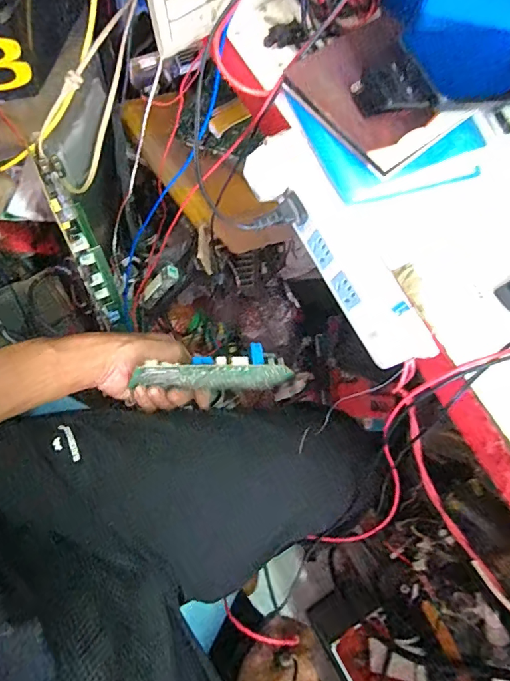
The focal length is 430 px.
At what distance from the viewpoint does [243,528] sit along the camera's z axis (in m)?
0.49

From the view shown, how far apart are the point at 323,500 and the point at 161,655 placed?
0.683 feet

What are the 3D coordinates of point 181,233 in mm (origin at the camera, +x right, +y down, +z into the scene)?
(-125, -183, 709)

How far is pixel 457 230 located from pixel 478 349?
106 mm

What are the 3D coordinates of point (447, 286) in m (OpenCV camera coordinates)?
(0.153, -0.047, 0.363)

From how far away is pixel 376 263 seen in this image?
36.6cm

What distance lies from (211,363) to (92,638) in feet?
0.79

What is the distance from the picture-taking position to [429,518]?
26.97 inches

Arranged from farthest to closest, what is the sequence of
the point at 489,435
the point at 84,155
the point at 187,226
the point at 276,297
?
the point at 276,297 → the point at 187,226 → the point at 84,155 → the point at 489,435

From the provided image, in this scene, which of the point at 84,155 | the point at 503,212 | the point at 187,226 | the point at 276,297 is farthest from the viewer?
the point at 276,297

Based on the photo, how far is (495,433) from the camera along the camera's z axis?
344 mm

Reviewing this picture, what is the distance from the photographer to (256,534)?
19.39 inches

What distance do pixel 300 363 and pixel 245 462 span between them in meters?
0.42

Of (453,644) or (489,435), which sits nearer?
(489,435)

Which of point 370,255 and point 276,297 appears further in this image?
point 276,297

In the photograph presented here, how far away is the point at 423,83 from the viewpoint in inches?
13.19

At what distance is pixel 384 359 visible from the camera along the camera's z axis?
14.88 inches

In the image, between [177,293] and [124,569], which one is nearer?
[124,569]

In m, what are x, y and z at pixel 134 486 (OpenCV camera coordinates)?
(-0.123, 0.143, 0.451)

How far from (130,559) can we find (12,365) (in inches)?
8.19

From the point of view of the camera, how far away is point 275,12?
41.6 centimetres

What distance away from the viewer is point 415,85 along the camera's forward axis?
33.6cm

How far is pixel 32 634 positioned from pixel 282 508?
262 millimetres
